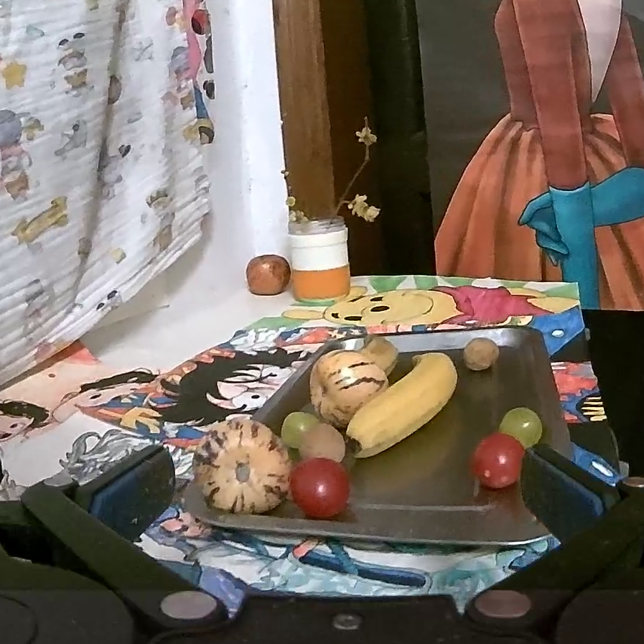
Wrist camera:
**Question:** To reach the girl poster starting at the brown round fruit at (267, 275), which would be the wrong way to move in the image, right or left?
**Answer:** left

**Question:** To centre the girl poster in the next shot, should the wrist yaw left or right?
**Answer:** right

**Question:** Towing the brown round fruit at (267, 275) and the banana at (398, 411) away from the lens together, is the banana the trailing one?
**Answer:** yes

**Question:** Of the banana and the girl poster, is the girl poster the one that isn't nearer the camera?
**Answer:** yes

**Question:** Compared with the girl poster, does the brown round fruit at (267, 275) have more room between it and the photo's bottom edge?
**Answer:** no

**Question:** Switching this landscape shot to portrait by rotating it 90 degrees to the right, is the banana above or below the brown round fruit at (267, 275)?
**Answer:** below

